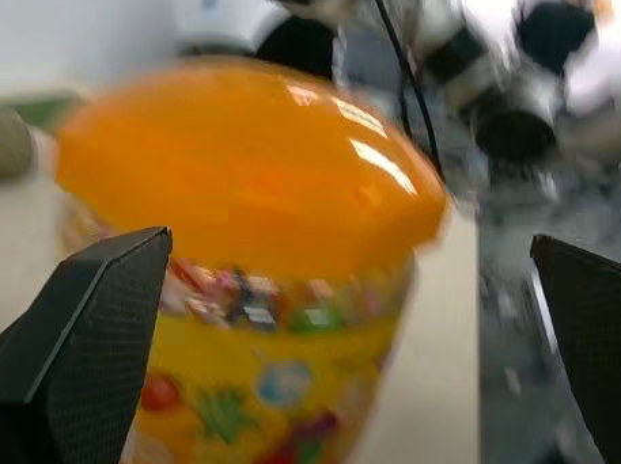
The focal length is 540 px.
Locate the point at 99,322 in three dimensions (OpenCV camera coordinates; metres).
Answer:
(-0.027, 0.012, 0.069)

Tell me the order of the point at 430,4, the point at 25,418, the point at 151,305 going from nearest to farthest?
1. the point at 25,418
2. the point at 151,305
3. the point at 430,4

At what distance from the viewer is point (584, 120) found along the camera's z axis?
40.6 centimetres

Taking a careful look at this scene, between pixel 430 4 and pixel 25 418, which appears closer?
pixel 25 418

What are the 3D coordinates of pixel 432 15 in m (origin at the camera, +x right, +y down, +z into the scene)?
(0.092, -0.164, 0.397)

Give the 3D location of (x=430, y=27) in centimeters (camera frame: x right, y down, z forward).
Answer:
(9.1, -15.5, 40.0)

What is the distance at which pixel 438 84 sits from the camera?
0.421 m

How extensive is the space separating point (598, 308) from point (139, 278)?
0.071 m

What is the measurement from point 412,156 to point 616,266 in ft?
0.355

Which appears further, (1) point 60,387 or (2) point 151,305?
(2) point 151,305

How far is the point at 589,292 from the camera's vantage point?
0.083 metres

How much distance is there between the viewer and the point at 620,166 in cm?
41.0

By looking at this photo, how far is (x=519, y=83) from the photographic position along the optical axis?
406mm

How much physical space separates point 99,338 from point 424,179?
0.126 metres

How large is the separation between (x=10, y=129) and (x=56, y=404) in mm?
543

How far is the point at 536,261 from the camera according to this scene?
4.05 inches

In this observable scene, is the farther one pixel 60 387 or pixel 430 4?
pixel 430 4

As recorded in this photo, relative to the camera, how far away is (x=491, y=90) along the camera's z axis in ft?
1.338

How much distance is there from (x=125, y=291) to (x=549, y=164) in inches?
16.14

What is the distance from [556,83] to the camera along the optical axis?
0.431 metres

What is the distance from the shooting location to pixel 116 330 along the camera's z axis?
7.5cm

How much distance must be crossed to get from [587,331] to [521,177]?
37.7cm

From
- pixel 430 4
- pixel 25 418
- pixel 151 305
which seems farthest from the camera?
pixel 430 4
